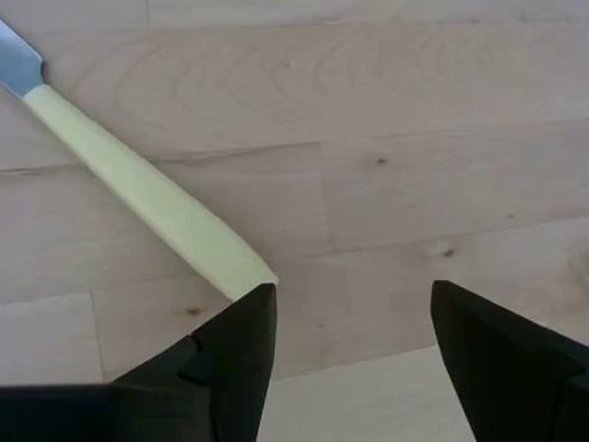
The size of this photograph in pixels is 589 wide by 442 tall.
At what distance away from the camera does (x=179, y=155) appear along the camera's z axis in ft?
0.503

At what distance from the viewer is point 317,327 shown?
0.162 meters

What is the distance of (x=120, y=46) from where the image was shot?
150mm

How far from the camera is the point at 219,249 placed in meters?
0.144

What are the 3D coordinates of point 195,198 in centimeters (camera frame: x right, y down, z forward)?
(-3.8, -0.9, 15.4)

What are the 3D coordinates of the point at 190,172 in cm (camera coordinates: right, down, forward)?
(-3.9, -1.8, 15.4)

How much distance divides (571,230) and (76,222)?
0.216 m

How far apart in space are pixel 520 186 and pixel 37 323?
8.17 inches

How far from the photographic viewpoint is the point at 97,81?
0.149 meters

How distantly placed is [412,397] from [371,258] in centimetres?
6.4

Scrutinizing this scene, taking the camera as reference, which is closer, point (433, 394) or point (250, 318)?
point (250, 318)

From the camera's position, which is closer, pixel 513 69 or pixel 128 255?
pixel 128 255

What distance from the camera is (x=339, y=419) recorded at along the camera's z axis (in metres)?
0.163

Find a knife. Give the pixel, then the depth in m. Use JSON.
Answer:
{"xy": [128, 184], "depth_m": 0.143}

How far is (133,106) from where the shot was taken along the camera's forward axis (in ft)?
0.494

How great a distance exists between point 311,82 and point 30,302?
133 mm

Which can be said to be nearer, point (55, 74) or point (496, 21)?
point (55, 74)

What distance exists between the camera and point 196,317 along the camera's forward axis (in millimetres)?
154
